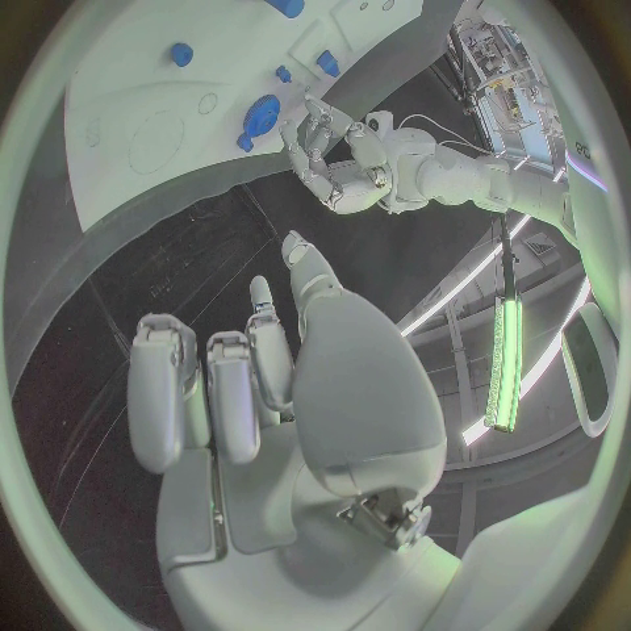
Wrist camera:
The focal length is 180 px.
What distance is there between the surface at (352,225) and the surface at (174,232)? Measure in millimeters.
862 mm
Which is nearer in depth, the surface at (174,232) or the surface at (352,225)?
the surface at (174,232)
Need depth of the surface at (414,243) from the camera. Measure in millimeters.
831 mm
In this picture, how far from the camera is the surface at (167,230)? Measure in millimeters.
583 mm
Say whether the surface at (216,242) is located less than 1200 mm from the camera that shot this.
yes
200 mm: is the surface at (272,138) farther than that from the camera?
yes
Depth estimate for the surface at (172,288), please. Measure in millimeters.
592 mm
